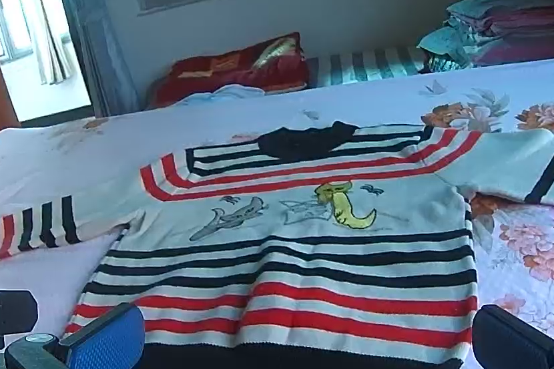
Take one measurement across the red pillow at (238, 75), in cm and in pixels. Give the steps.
Real size ~ 62.2 cm
Edge pixels: (153, 96), (304, 59)
Size in pixels = sqrt((304 - 153)**2 + (96 - 59)**2) = 155 px
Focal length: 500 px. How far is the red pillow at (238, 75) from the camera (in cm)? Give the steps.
Depth = focal length * real size / size in pixels = 500 * 62.2 / 155 = 200.6 cm
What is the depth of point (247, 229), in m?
0.59
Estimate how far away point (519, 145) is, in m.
0.63
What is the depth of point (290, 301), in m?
0.44
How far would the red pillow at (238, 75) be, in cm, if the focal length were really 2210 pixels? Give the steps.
Depth = focal length * real size / size in pixels = 2210 * 62.2 / 155 = 886.9 cm
